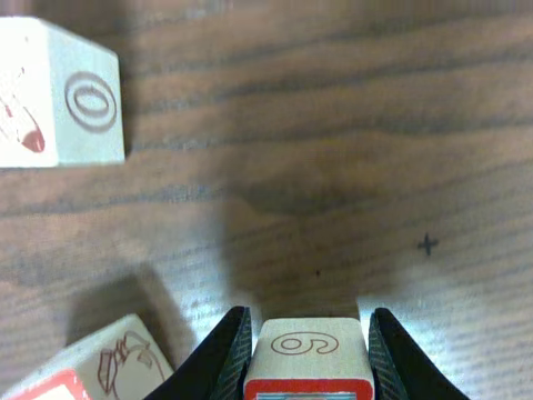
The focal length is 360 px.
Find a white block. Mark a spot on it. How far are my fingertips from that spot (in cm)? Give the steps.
Where the fingertips would meet: at (303, 328), depth ≈ 9.5 cm
White block: at (310, 359), depth ≈ 8.2 cm
Forward = object depth - fingertip depth = 8.2 - 9.5 = -1.3 cm
Right of the fingertips ≈ 0.2 cm
Down from the fingertips ≈ 0.3 cm
Distance = √(forward² + right² + down²) = √((-1.3)² + 0.2² + 0.3²) = 1.3 cm
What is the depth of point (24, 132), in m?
0.076
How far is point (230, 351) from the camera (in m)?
0.073
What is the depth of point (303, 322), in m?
0.101
